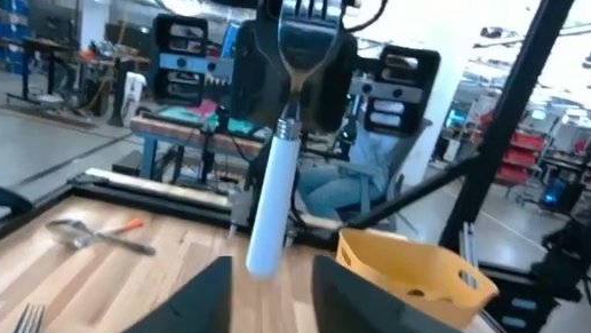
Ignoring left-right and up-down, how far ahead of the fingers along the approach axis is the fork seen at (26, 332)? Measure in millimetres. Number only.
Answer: 196
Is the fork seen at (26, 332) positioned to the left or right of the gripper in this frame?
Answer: left
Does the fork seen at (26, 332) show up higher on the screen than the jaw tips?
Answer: no
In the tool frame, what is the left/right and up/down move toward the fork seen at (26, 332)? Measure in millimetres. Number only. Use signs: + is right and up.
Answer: -220, -178
